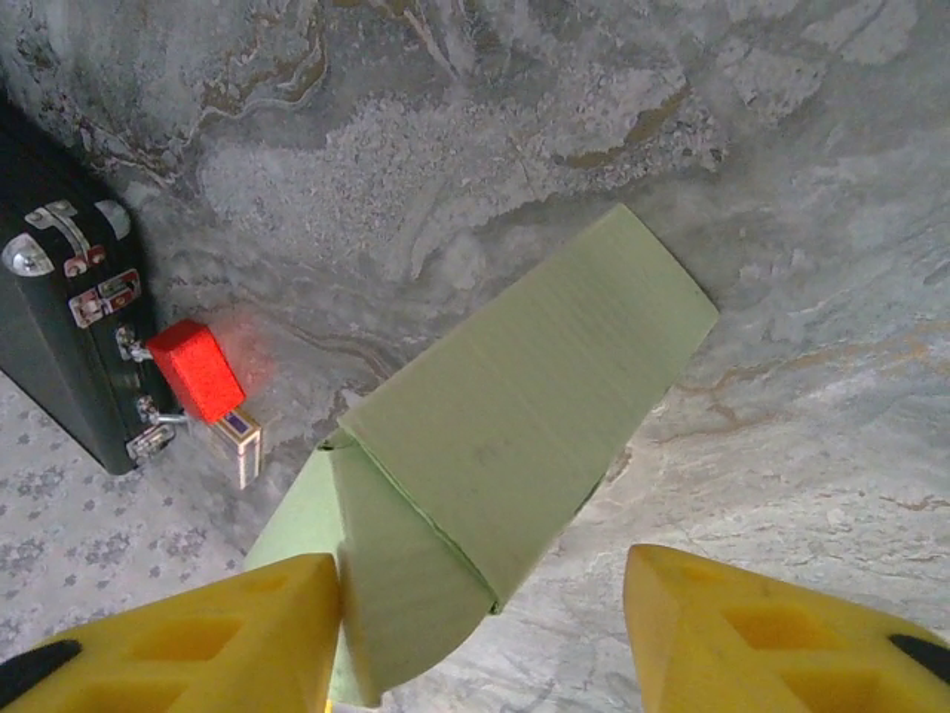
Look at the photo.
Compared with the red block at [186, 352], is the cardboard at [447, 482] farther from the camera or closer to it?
closer
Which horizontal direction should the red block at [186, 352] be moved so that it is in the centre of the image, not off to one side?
right
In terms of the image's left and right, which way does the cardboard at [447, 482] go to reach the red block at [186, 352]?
left
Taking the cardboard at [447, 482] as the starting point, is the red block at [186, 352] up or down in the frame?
up
